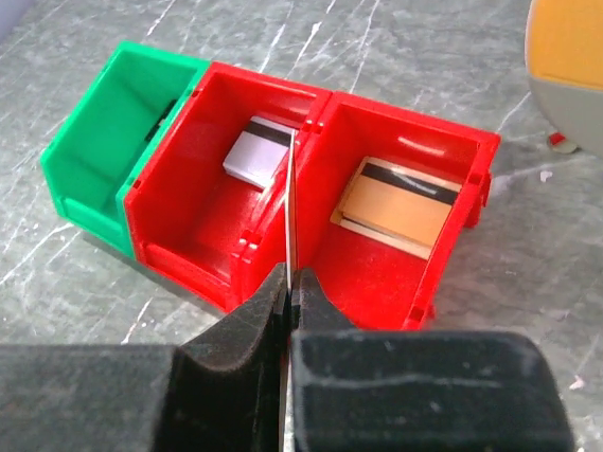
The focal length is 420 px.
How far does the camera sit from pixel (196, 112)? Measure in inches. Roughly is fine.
I'd say 14 inches.
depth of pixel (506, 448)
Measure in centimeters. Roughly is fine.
Pixel (506, 448) sits about 3 centimeters away.
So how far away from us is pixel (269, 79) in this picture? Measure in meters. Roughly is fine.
It's about 0.33 meters away.
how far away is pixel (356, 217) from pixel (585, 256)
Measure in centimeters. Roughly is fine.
Just about 16 centimeters.
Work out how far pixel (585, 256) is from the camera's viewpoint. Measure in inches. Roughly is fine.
Around 11 inches.
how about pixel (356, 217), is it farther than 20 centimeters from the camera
yes
